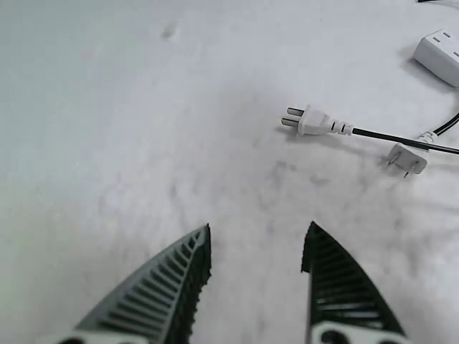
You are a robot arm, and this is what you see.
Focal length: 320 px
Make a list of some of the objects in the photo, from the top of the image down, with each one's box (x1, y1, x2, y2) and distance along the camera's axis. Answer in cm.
- white power plug: [413, 29, 459, 87]; 26.1 cm
- white power plug: [282, 105, 354, 135]; 24.0 cm
- white power plug: [388, 132, 437, 177]; 22.0 cm

